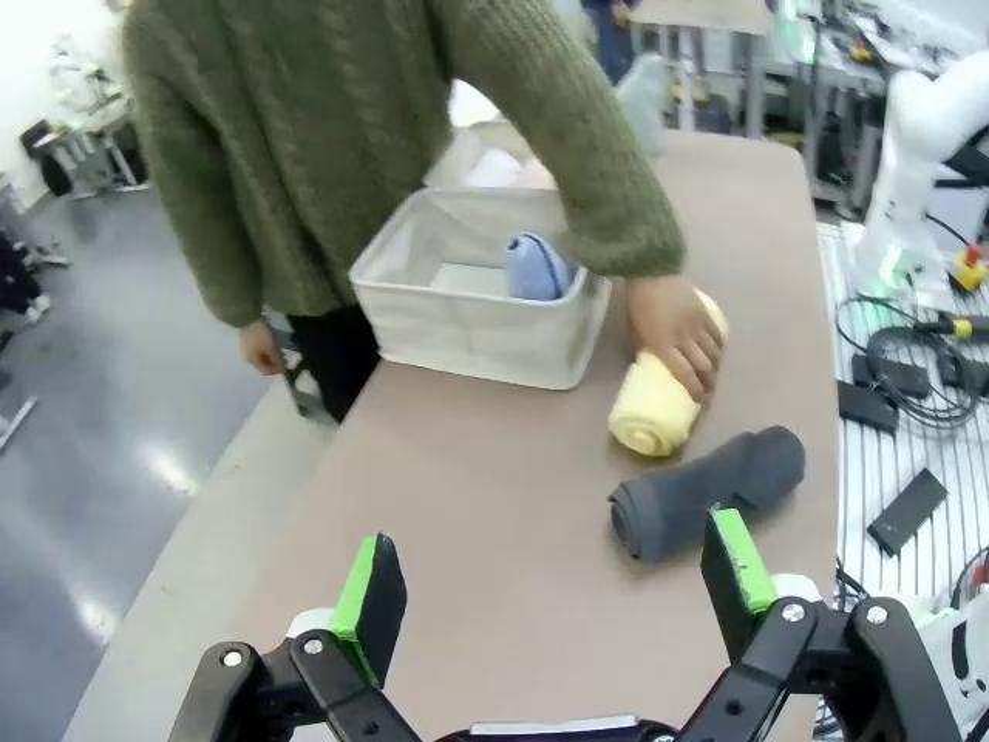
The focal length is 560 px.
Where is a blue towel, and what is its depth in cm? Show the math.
Location: (541, 277)
Endpoints: (540, 238), (540, 300)
Size in pixels = 300 - 238 = 62 px
Real size ≈ 6.8 cm
Distance from the camera = focal length · real size / size in pixels = 560 · 6.8 / 62 = 61.4 cm
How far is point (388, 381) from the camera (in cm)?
72.8
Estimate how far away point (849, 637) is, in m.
0.08
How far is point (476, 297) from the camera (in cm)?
60.1
